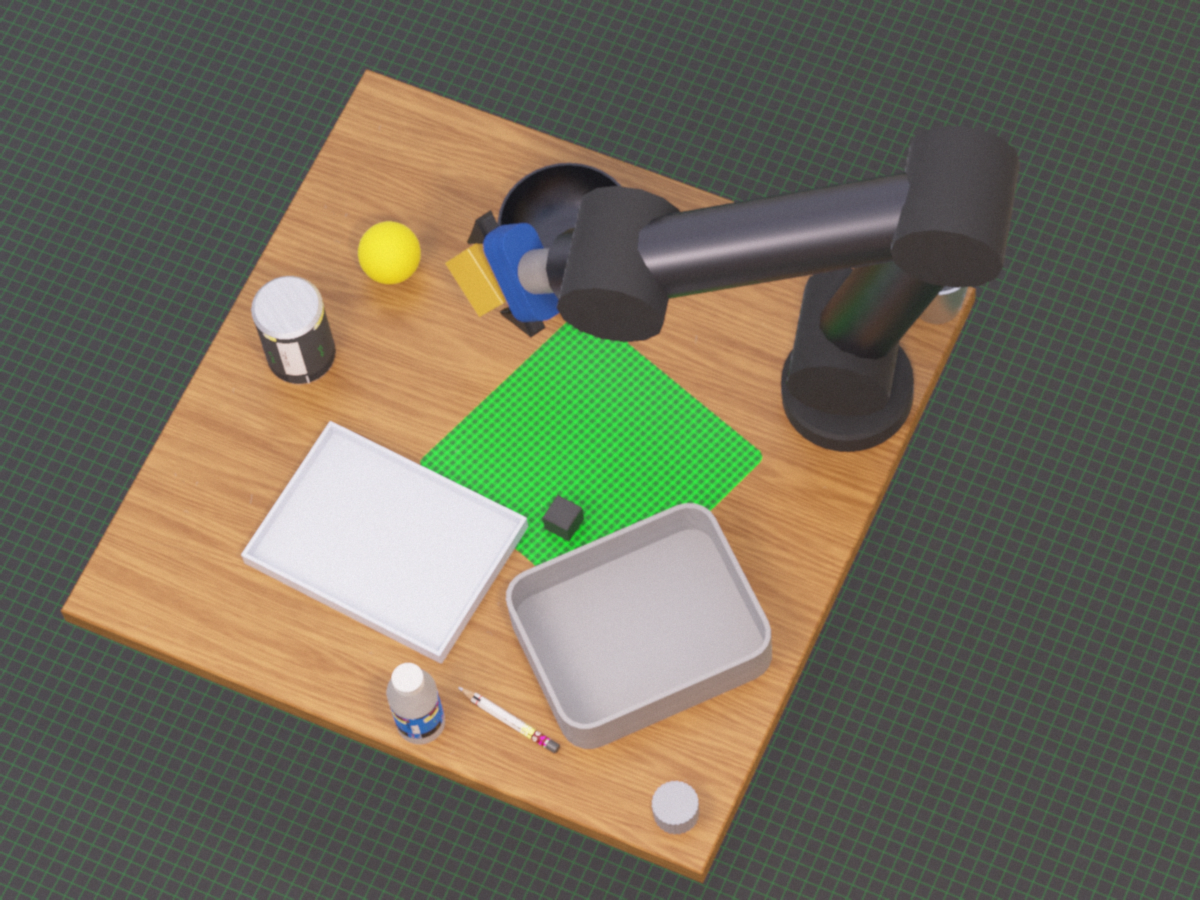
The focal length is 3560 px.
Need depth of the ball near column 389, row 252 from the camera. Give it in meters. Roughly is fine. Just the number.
3.8
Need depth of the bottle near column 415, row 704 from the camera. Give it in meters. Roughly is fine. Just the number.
3.5
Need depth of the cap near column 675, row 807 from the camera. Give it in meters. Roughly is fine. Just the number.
3.5
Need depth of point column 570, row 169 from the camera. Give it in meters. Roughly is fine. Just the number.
3.8
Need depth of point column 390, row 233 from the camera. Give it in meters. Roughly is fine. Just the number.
3.8
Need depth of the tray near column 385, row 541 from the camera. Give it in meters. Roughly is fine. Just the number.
3.7
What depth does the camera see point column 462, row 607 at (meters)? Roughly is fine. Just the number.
3.6
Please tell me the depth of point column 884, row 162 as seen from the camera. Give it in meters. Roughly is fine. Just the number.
4.9
